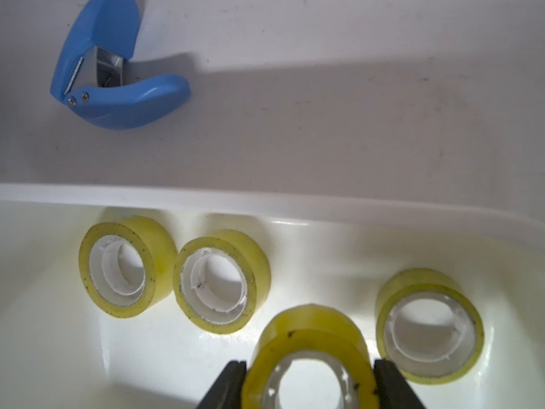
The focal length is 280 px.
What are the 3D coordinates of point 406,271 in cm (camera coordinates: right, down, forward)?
(6.3, 2.9, 12.5)

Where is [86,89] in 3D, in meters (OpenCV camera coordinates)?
(-0.087, -0.050, 0.147)

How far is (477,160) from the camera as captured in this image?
0.113 m

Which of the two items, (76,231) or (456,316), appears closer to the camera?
(456,316)

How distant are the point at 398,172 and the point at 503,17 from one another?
0.069 meters

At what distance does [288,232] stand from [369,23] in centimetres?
9.7

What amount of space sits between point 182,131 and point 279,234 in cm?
7.3

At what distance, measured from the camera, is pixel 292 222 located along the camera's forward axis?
0.143m

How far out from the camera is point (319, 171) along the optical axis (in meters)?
0.137

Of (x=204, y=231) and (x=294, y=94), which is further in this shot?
(x=204, y=231)

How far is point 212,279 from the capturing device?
164 millimetres

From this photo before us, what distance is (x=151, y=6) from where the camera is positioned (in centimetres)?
15.7

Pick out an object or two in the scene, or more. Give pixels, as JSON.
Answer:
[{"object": "storage box", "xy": [207, 201]}]

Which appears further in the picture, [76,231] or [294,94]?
[76,231]

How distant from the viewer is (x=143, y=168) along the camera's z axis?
171 mm

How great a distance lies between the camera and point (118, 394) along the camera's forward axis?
0.643 feet

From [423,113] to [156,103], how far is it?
12.5cm

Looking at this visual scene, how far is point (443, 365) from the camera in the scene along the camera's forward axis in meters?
0.114
